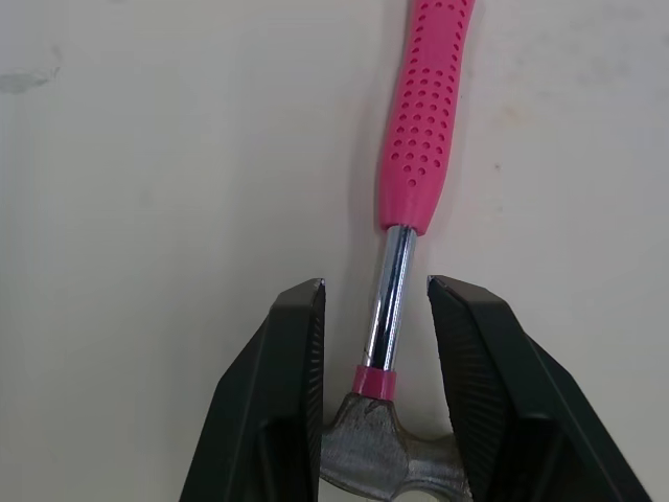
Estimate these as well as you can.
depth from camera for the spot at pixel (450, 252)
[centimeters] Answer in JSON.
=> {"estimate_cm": 12.7}
